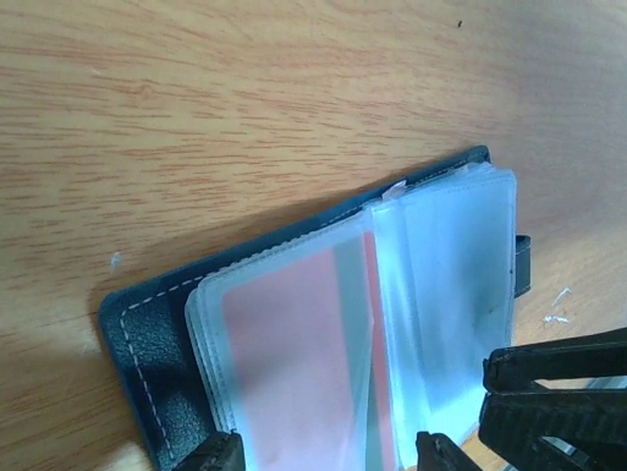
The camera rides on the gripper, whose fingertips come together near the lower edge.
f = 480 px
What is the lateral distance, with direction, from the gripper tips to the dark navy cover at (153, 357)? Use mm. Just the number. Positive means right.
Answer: -36
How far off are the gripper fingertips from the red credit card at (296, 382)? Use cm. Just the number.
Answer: 2.9
